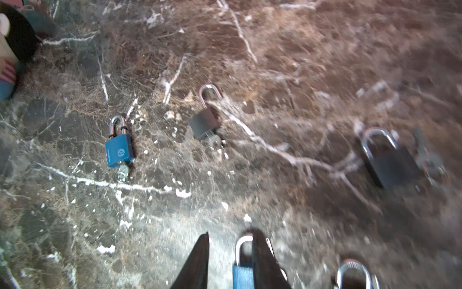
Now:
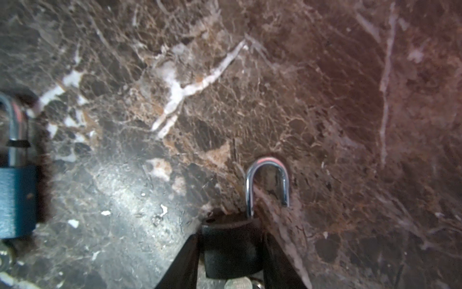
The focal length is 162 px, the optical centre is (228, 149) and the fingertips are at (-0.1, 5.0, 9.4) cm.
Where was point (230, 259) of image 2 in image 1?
[200, 125]
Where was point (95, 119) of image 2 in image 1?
[144, 110]
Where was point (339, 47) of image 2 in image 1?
[217, 35]
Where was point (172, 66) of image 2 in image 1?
[163, 78]
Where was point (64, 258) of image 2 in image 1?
[145, 167]
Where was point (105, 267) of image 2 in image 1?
[160, 164]
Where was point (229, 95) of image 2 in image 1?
[185, 75]
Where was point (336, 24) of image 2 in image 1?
[213, 29]
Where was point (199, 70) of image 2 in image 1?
[172, 74]
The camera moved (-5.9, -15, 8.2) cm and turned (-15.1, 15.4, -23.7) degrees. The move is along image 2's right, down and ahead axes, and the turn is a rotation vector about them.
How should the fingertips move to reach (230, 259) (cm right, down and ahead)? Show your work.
In image 1: (200, 125)
Lens distortion: small
Corrected for the turn = (200, 125) rotated by (15.1, -15.4, 23.7) degrees = (172, 54)
Disparity in y = 54 - 259 = -205 px
Pixels from centre = 54 - 149 = -95 px
Depth = (focal length · move down - pixels from centre · move ahead) / disparity = (162 · (-15) - (-95) · 8.2) / (-205) = (-2430 - (-779)) / (-205) = -1651 / (-205) = 8.1 cm
Right of the camera ≈ 0.1 cm
Down from the camera ≈ 5.1 cm
Offset = (right, down, depth) - fingertips = (0.1, 5.1, 8.1) - (-0.1, 5.0, 9.4) = (0.2, 0.1, -1.3) cm
Between the fingers? yes
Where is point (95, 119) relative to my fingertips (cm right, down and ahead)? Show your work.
In image 1: (144, 110)
Lens distortion: small
Corrected for the turn = (144, 110) rotated by (15.1, -15.4, 23.7) degrees = (104, -8)
Disparity in y = -8 - 119 = -127 px
Pixels from centre = -8 - 149 = -157 px
Depth = (focal length · move down - pixels from centre · move ahead) / disparity = (162 · (-15) - (-157) · 8.2) / (-127) = (-2430 - (-1287.4)) / (-127) = -1142.6 / (-127) = 9.0 cm
Right of the camera = (x - centre x) · depth / focal length = (95 - 228) · 9.0 / 162 = -7.4 cm
Down from the camera = (y - centre y) · depth / focal length = (119 - 149) · 9.0 / 162 = -1.7 cm
Offset = (right, down, depth) - fingertips = (-7.4, -1.7, 9.0) - (-0.1, 5.0, 9.4) = (-7.3, -6.7, -0.4) cm
Between the fingers? no
